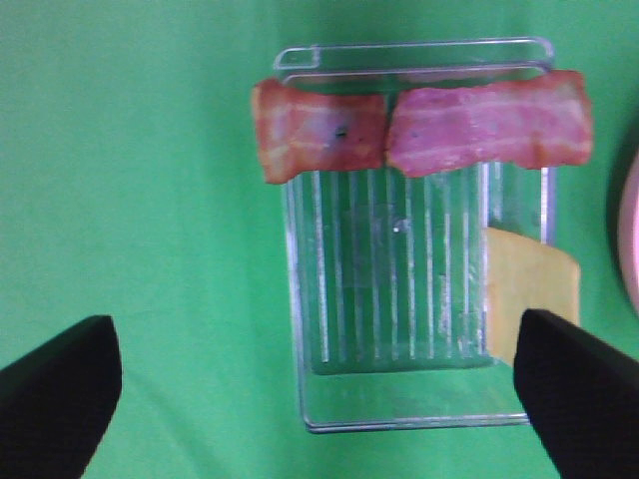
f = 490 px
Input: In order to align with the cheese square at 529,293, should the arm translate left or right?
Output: right
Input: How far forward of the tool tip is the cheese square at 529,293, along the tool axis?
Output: 5.0in
